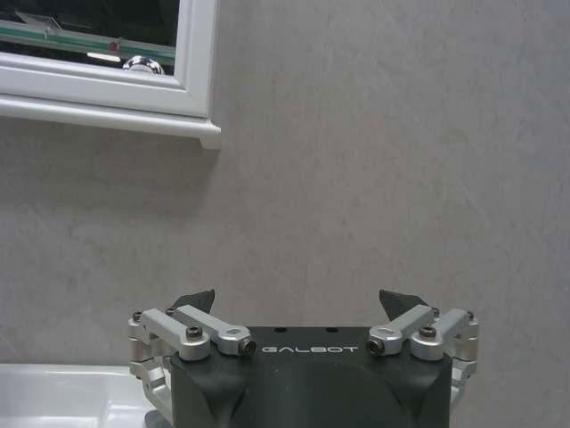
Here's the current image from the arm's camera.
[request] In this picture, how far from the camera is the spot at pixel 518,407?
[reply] 660 millimeters
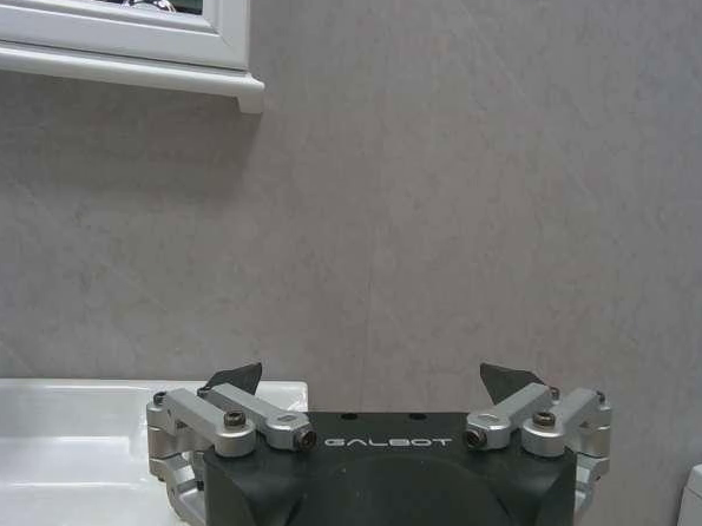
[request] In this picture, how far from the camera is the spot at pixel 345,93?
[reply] 615 millimeters
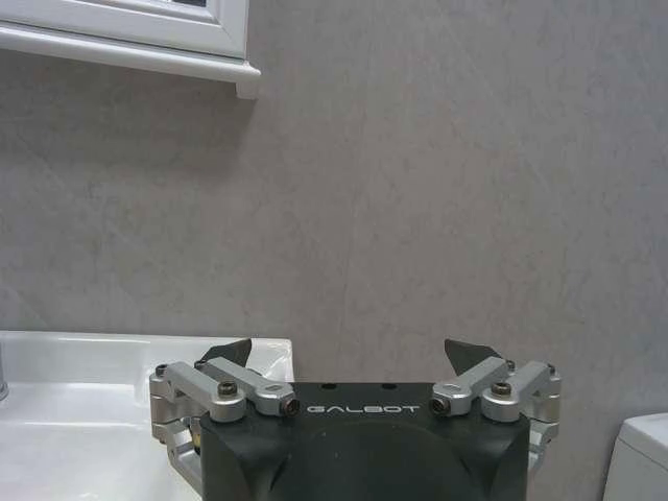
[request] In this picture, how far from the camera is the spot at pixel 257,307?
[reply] 648 millimeters
